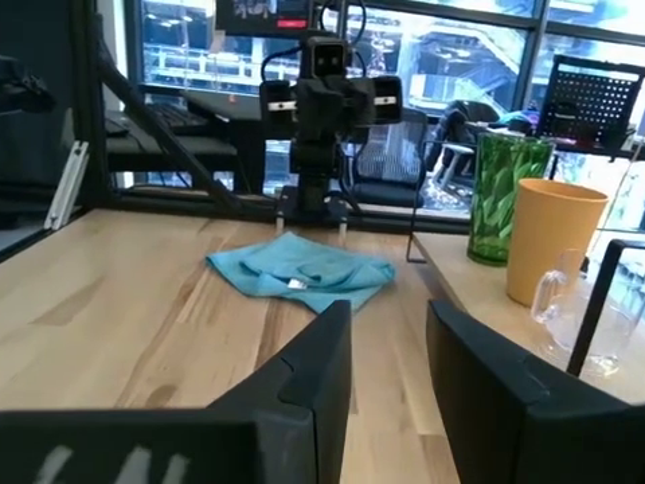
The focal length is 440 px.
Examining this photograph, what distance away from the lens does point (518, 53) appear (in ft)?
12.08

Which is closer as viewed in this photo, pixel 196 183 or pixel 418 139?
pixel 196 183

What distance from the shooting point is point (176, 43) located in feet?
11.46

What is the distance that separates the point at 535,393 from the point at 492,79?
4.18m

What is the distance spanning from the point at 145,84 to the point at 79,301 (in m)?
3.58

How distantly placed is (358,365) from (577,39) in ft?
14.72

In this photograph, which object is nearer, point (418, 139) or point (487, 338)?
point (487, 338)

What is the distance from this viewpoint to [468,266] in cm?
54.5

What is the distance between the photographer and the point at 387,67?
3.71m

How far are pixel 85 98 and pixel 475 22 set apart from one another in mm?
3825

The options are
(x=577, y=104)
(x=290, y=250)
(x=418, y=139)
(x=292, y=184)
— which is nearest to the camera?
(x=290, y=250)

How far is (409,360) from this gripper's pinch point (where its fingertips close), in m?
0.33

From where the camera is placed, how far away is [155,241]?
2.128 feet

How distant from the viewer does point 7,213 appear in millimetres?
700

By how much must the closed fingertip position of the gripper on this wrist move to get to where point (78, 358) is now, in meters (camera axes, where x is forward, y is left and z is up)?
(0.278, 0.226, -0.080)

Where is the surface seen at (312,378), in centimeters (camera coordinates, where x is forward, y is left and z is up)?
(6.6, 0.1, -2.1)

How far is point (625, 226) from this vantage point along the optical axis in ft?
12.42

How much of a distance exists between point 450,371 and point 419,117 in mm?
3625

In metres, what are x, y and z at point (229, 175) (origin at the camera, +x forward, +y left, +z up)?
(1.095, 0.226, 0.163)

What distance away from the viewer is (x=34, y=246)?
590mm

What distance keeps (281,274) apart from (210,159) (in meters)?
0.61

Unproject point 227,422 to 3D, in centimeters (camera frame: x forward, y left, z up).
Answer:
(3.5, 0.7, -1.4)

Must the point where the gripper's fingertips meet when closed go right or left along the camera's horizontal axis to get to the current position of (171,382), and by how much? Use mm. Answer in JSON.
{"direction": "left", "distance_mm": 142}

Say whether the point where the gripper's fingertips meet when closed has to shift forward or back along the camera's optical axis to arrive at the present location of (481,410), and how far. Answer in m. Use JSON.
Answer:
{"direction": "back", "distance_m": 0.037}

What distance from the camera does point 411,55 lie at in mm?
3689

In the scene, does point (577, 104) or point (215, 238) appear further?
point (577, 104)

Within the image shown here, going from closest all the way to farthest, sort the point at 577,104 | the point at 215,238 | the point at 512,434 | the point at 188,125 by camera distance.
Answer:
the point at 512,434, the point at 215,238, the point at 188,125, the point at 577,104
